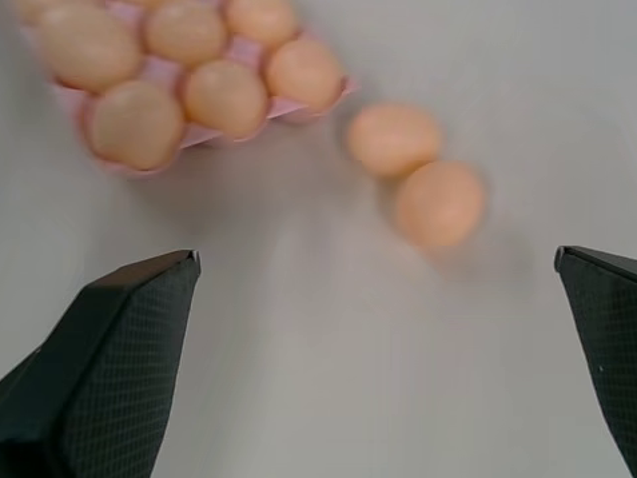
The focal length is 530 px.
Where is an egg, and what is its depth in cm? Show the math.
Location: (226, 100)
Edge pixels: (188, 80), (266, 115)
Size in pixels = √((266 - 188)² + (115 - 80)²) = 85 px
Physical size ≈ 3.9 cm
Distance = focal length × physical size / size in pixels = 530 × 3.9 / 85 = 24.3 cm
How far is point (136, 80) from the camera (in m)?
0.24
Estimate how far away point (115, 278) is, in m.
0.08
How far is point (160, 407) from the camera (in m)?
0.08
